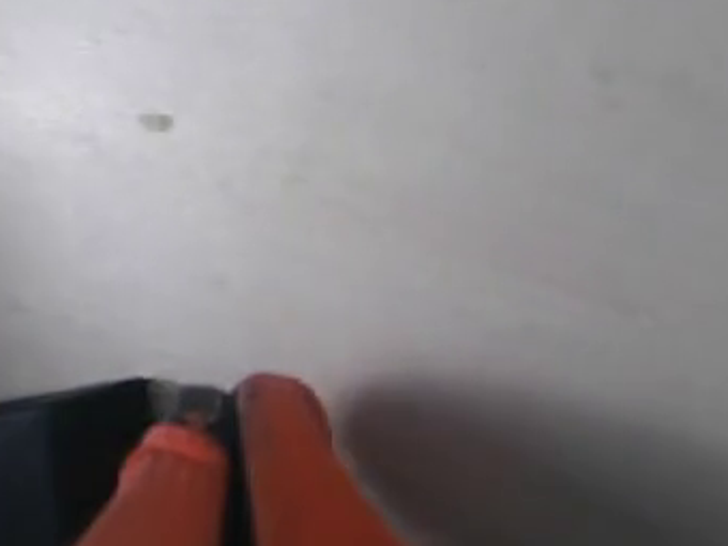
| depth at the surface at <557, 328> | 123 millimeters |
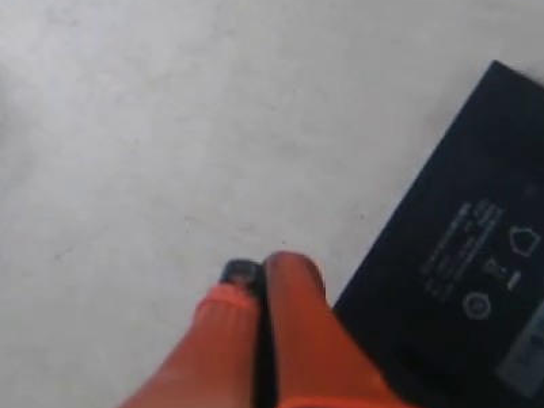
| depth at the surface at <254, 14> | 185 millimeters |
